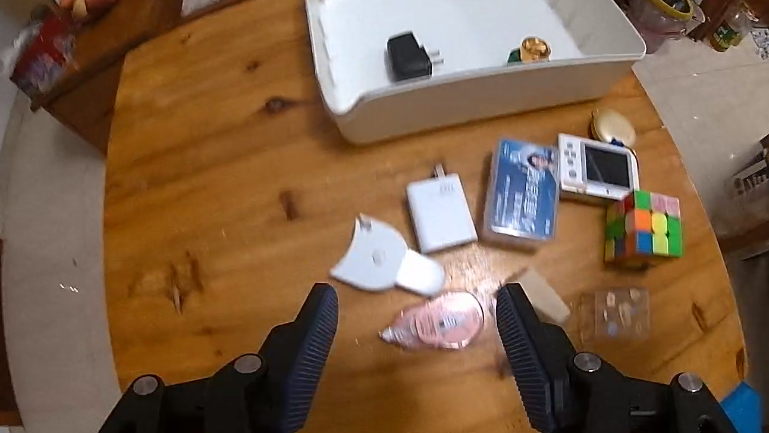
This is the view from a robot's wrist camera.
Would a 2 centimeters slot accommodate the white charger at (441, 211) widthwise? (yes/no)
no

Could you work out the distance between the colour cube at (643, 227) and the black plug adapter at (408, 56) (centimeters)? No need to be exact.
26 centimeters

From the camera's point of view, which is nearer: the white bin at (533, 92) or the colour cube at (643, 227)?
the colour cube

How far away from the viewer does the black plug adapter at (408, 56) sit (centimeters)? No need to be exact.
33 centimeters

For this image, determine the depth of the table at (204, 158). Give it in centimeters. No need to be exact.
32 centimeters

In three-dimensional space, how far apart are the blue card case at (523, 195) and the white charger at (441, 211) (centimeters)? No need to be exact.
7 centimeters

